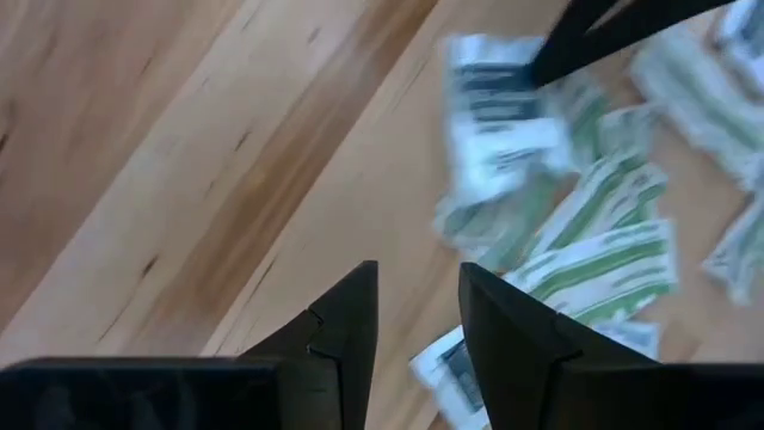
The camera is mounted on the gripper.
In 3D, how far are the fingertips from the green strip at pixel (577, 274)? In cm, please. Just the number.
8

